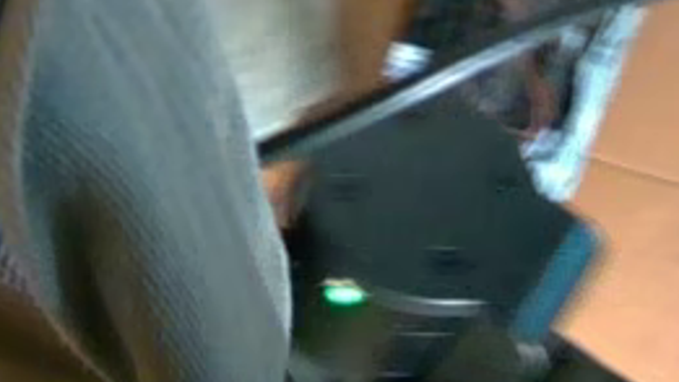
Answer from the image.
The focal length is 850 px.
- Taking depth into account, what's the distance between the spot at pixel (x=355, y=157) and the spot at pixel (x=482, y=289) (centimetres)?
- Looks like 4.0 centimetres.
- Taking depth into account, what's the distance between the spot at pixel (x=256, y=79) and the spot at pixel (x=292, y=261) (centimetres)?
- Looks like 30.6 centimetres.
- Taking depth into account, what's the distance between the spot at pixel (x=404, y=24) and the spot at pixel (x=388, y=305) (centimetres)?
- Looks like 44.4 centimetres.
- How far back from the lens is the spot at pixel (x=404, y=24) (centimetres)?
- The depth is 60.8 centimetres.
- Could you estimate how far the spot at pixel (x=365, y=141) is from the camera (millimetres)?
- It's roughly 199 millimetres from the lens.
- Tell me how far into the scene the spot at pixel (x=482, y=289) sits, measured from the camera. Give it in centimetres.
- 19.0 centimetres, roughly.
